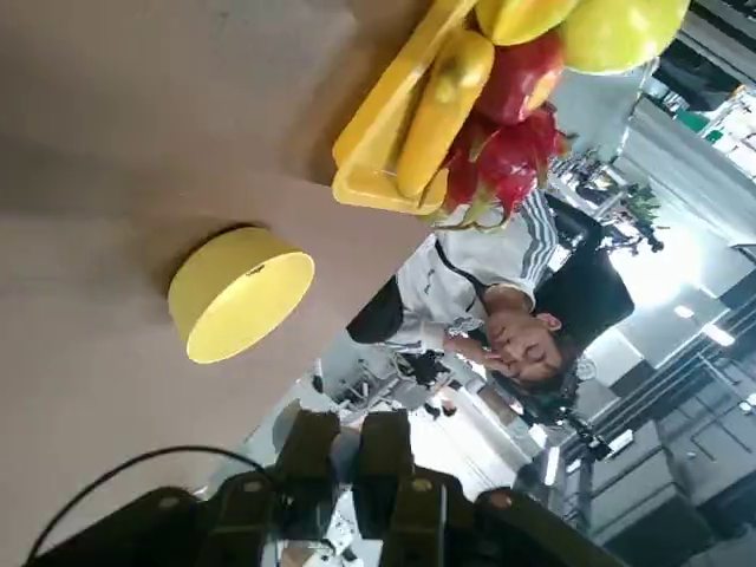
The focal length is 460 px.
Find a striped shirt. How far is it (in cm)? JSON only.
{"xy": [510, 256], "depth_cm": 108.4}
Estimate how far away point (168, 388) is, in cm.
46.8
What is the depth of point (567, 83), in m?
3.46
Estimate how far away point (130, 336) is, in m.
0.35
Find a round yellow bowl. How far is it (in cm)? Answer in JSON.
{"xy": [210, 289], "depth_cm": 30.4}
